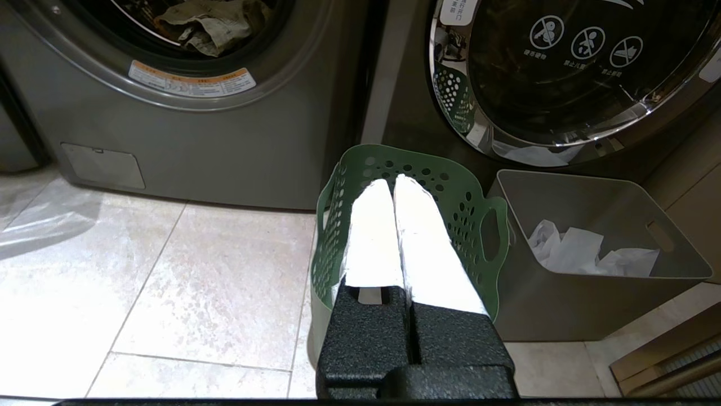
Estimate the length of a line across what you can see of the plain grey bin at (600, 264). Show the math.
Actual size ~ 36.9 cm
Opposite edges: (600, 178), (600, 338)
Size in the image = 338 - 178 = 160 px
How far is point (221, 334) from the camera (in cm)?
71.4
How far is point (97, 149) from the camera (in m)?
0.81
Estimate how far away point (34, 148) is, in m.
0.87
